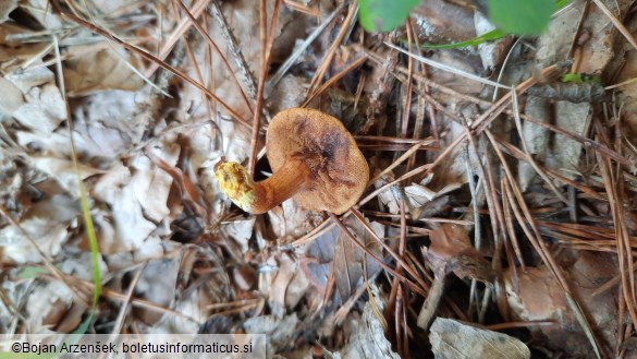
Query: Okay, and how long is the mushroom near (302, 166)? Give it in meters.
Result: 0.055 m
Query: The mushroom near (302, 166) width? Give it in meters.
Result: 0.039 m
Query: Which one's nearer, the mushroom stem near (261, 189) or the curled dry leaf near (135, 199)?
Result: the mushroom stem
Query: Can I get the width of the mushroom stem near (261, 189)? Give it in meters.
Result: 0.011 m
Query: How wide does the hand have to open to take the curled dry leaf near (135, 199)? Give it in meters.
Result: 0.037 m
